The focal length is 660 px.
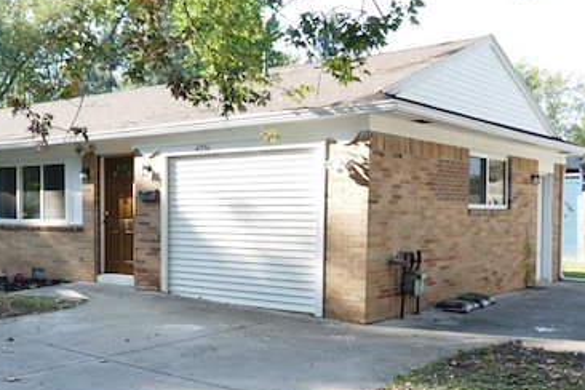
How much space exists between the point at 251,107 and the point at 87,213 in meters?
4.43

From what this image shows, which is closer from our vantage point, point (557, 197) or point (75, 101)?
point (557, 197)

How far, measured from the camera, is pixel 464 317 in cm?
996

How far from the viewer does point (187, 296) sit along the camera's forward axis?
36.4ft

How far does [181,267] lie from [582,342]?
628 cm

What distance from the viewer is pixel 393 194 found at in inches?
376

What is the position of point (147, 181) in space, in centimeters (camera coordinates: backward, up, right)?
(-1155, 23, -254)

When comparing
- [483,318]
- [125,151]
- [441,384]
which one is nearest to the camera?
[441,384]

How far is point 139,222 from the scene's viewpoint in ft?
38.3

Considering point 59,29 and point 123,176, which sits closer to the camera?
point 59,29

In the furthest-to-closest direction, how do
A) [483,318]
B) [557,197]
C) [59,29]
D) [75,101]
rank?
[75,101] → [557,197] → [483,318] → [59,29]

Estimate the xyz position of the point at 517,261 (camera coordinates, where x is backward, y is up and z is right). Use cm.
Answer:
(-1339, -134, 446)

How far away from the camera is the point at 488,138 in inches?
472

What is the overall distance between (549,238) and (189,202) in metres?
8.54

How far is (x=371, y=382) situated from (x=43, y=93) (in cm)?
519

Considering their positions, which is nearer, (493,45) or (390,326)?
(390,326)

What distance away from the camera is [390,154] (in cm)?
947

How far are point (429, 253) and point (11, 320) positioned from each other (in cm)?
625

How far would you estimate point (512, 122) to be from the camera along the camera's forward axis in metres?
13.2

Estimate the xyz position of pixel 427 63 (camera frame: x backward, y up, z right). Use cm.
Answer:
(-1066, 204, 210)

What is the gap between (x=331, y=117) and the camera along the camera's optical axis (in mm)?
9159

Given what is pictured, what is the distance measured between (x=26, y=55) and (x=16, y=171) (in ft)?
84.7

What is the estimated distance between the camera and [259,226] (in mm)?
10159
